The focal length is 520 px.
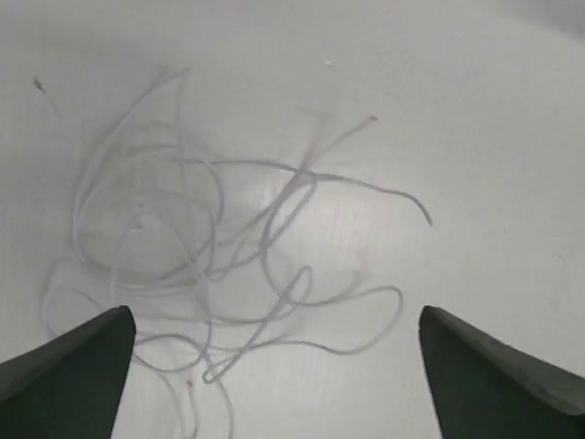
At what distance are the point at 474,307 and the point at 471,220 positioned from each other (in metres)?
0.051

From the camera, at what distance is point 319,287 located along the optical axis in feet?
0.892

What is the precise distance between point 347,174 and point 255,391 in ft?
0.409

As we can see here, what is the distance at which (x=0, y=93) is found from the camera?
0.227m

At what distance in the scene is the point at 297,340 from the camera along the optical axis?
27.3 centimetres

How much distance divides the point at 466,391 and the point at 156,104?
190mm

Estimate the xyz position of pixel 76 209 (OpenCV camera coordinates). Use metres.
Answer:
(-0.101, -0.005, 0.239)

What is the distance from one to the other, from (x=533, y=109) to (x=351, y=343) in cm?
16.4

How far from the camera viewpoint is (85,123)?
0.236 metres

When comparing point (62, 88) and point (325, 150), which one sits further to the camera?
point (325, 150)

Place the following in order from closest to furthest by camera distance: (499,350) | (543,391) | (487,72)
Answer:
1. (543,391)
2. (499,350)
3. (487,72)

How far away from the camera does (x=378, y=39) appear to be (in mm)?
265

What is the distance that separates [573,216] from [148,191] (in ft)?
0.793

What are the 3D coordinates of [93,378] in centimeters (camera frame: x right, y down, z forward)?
(-4.6, 3.6, 11.4)

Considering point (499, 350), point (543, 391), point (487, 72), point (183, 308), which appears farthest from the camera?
point (487, 72)

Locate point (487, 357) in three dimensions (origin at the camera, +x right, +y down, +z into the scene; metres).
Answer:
(0.039, 0.027, 0.101)

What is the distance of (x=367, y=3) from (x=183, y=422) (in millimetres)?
233

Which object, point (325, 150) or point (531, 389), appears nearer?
point (531, 389)

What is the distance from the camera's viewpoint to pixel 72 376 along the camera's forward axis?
0.336 ft

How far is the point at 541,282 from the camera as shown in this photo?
0.999 feet

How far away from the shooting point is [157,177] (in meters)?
0.246

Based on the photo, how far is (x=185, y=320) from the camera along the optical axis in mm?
257
